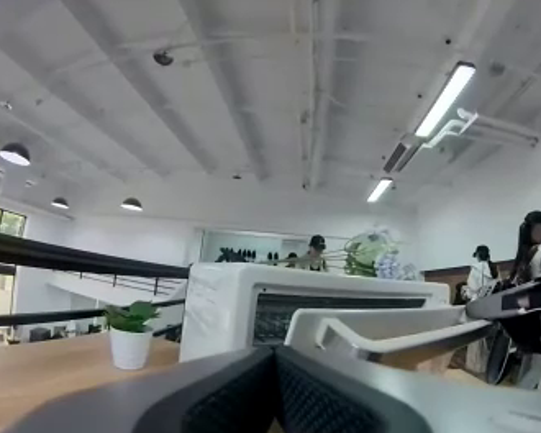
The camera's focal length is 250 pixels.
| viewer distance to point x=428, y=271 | 504.3 cm |
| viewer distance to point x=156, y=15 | 233.5 cm |
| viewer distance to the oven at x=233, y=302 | 21.8 cm |
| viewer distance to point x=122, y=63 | 302.2 cm |
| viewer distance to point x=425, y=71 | 248.8 cm |
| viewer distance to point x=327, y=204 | 637.3 cm |
